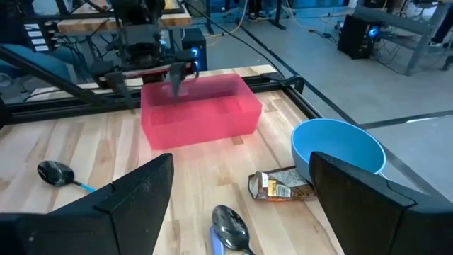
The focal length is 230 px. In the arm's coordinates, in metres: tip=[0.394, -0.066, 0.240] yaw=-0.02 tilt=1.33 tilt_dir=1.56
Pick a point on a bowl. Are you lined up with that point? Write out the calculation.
Bowl: pixel (328, 135)
Going straight down, the gripper lands: below the picture
Offset right in the picture ~ 0.181 m
Offset up in the picture ~ 0.280 m
Picture right, in the arm's axes = (cos(yaw), sin(yaw)) = (cos(-0.02), sin(-0.02)) = (1.000, -0.020)
Picture up, in the arm's axes = (-sin(yaw), cos(yaw)) = (0.020, 1.000)
Move = offset right * picture right + offset up * picture up = 0.181 * (1.000, -0.020) + 0.280 * (0.020, 1.000) = (0.187, 0.276) m
Target = tip + move = (0.394, -0.066) + (0.187, 0.276) = (0.581, 0.210) m
Distance to move = sqrt(0.187**2 + 0.276**2) = 0.333 m
Lined up (within 0.02 m)? 0.333 >= 0.02, so no
